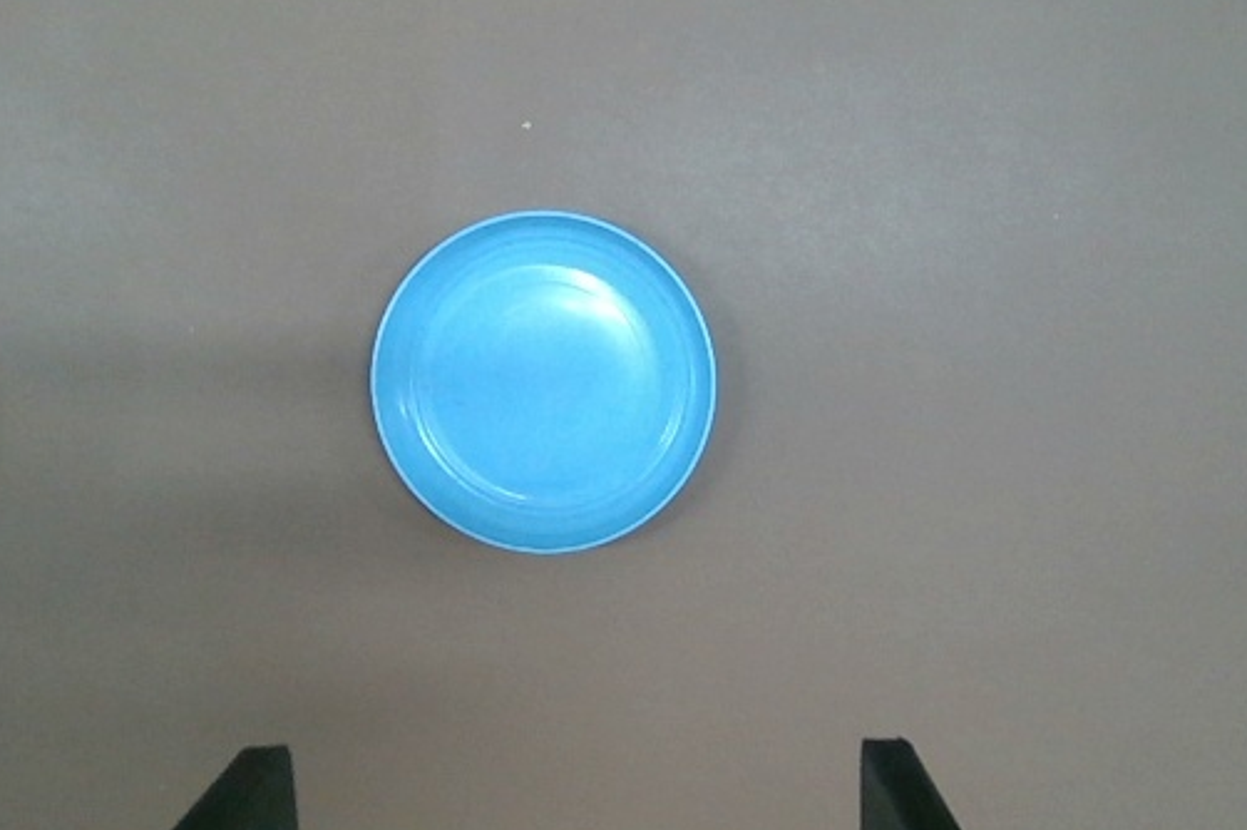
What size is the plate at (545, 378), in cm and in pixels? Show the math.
True size ≈ 19.9 cm
Edge pixels: (371, 382), (714, 382)
Apparent size = 714 - 371 = 343 px
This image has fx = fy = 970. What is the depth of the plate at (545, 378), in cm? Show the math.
Distance from the camera = focal length * true size / apparent size = 970 * 19.9 / 343 = 56.3 cm
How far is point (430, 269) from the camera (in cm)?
55.3
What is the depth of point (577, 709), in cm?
60.2
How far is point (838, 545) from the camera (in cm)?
59.3
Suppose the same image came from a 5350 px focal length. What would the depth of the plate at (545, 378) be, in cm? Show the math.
Distance from the camera = focal length * true size / apparent size = 5350 * 19.9 / 343 = 310.4 cm
